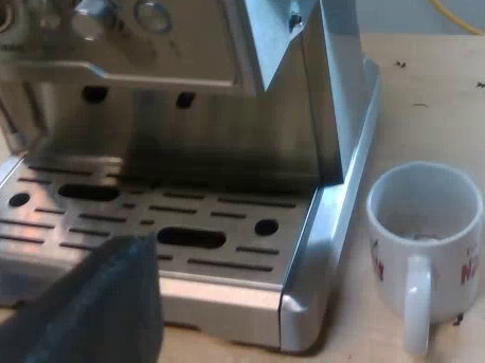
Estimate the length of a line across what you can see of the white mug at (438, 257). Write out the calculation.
Real span: about 7.6 cm
Edge pixels: (372, 257), (479, 257)
Span in the image = 479 - 372 = 107 px
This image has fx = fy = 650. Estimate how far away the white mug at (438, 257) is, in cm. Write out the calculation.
Distance from the camera = focal length * real span / span in the image = 650 * 7.6 / 107 = 46.2 cm
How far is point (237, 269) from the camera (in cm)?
47.6
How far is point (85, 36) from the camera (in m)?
0.34
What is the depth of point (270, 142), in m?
0.53
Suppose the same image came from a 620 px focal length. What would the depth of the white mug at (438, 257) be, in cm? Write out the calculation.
Distance from the camera = focal length * real span / span in the image = 620 * 7.6 / 107 = 44.0 cm
